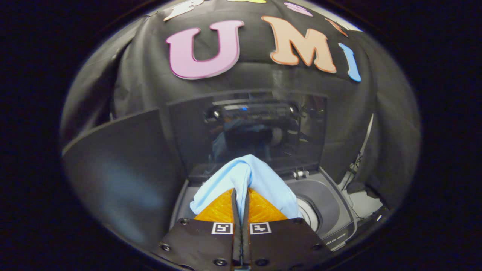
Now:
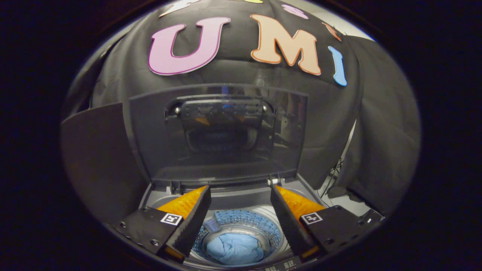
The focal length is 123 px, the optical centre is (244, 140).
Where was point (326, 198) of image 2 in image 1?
[345, 193]
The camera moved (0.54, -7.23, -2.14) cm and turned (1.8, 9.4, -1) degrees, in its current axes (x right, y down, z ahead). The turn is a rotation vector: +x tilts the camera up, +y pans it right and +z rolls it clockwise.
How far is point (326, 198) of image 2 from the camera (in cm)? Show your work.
Match in image 1: (345, 193)
Lens distortion: too large to triangulate
Depth by eye ≈ 82.0 cm
